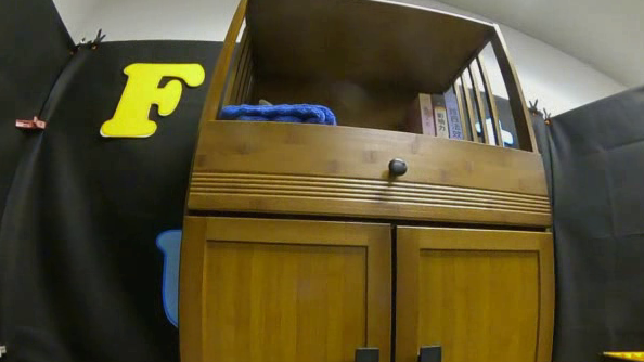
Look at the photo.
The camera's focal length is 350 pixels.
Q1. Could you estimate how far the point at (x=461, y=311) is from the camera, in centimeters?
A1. Looks like 43.4 centimeters.

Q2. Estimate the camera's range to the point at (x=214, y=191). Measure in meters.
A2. Looks like 0.467 meters.

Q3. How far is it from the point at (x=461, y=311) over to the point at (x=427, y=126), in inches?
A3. Roughly 22.2 inches in a straight line.

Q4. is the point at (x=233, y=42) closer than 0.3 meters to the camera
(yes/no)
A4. no

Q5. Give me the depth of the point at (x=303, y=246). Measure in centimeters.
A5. That's 45.1 centimeters.

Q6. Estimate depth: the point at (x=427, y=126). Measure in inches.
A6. It's about 33.6 inches away.

